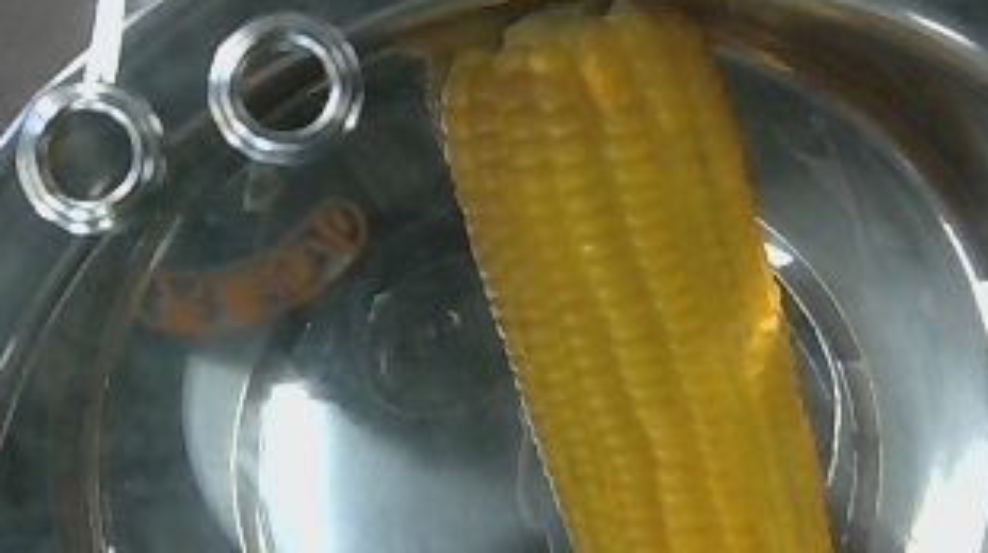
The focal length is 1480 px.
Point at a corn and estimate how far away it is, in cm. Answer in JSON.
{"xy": [589, 129], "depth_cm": 24.8}
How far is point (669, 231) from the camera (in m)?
0.251
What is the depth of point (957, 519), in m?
0.276
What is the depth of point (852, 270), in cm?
27.7
